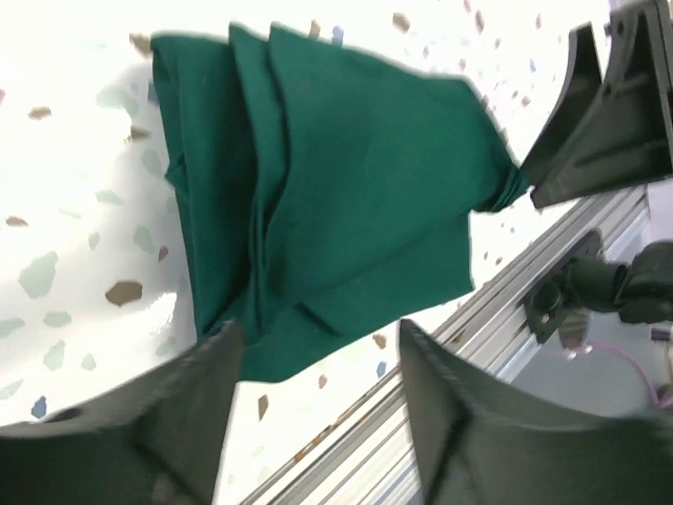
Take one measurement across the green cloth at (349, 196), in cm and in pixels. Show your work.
Physical size: about 18.1 cm
Edges: (319, 41), (376, 330)
Size in pixels = sqrt((376 - 319)^2 + (330 - 41)^2) = 295 px
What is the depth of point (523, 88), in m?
0.461
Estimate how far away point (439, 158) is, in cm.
27.7
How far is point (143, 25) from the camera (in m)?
0.228
